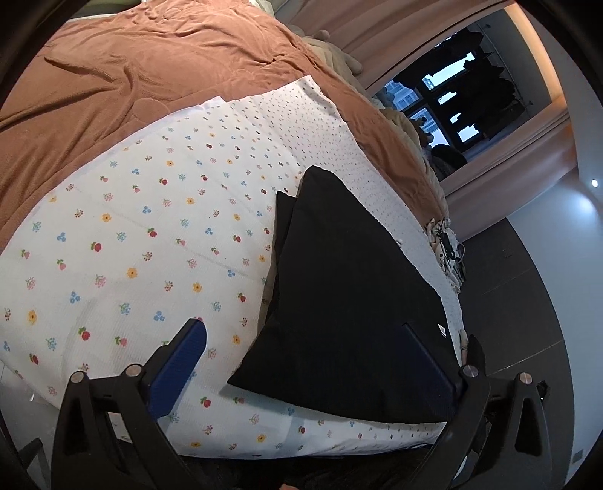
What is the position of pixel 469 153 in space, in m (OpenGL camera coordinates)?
(1.926, 1.154, -1.928)

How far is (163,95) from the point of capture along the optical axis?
0.640ft

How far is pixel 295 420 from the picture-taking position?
14.1cm

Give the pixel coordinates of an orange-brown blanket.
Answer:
(132,64)

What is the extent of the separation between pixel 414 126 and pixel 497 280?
1.624 m

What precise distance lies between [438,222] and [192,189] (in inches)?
44.55

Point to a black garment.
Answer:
(339, 287)

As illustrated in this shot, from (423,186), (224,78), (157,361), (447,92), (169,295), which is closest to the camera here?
(157,361)

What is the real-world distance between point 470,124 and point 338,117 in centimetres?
175.8

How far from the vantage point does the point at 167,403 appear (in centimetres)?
6.3

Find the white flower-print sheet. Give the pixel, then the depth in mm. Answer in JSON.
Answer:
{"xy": [132, 234], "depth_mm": 121}

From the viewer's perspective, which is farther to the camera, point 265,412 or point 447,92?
point 447,92

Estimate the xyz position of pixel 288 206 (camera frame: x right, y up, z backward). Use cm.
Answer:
(-1.3, 5.5, -25.9)

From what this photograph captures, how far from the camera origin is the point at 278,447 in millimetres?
121

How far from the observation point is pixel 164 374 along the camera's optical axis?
65 millimetres

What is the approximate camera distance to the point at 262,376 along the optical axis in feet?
0.439

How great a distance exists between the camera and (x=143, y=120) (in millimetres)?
163

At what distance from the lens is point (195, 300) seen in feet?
0.452

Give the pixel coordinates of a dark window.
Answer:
(464, 87)

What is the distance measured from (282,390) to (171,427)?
78 millimetres

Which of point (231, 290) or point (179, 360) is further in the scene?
point (231, 290)
